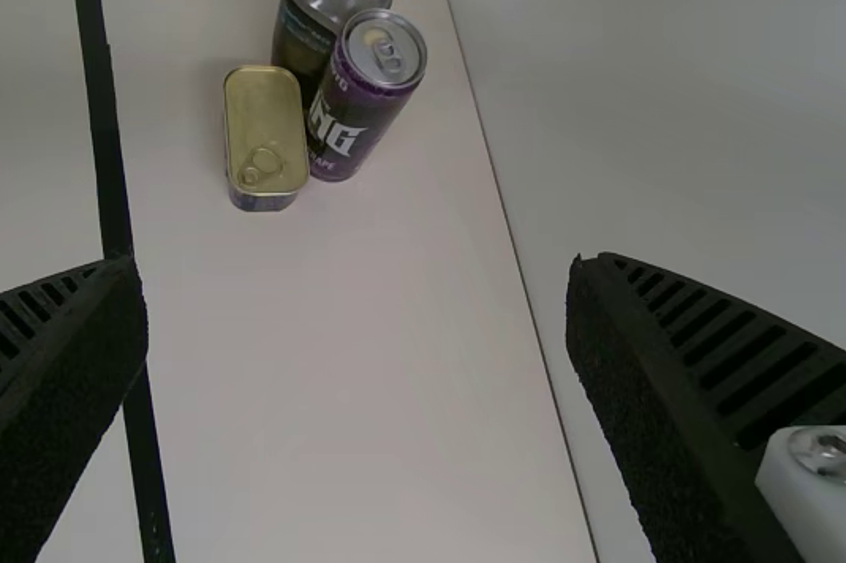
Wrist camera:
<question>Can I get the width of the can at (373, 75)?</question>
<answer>5.1 centimeters.</answer>
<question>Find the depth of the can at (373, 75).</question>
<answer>36.7 centimeters.</answer>
